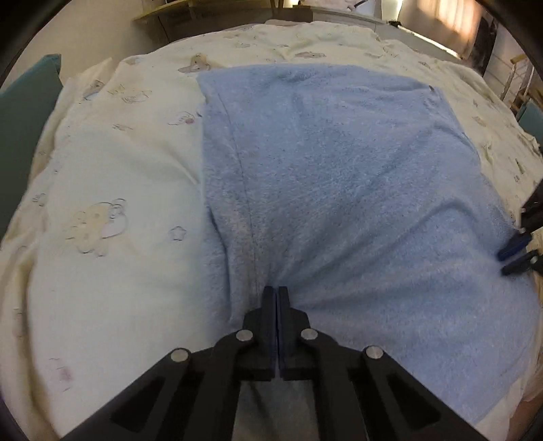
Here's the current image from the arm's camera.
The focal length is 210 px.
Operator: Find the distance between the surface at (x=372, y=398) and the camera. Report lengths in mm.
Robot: 48
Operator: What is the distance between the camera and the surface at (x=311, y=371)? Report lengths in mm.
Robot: 67
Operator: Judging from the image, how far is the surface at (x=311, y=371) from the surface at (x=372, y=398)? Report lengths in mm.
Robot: 27
